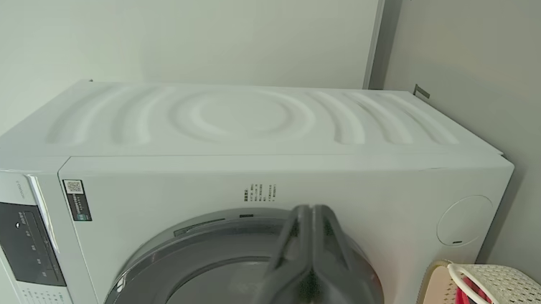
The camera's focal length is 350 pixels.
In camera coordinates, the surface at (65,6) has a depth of 80.2 cm.
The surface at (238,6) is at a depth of 81.0 cm.
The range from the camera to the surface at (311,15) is 82.6 cm.
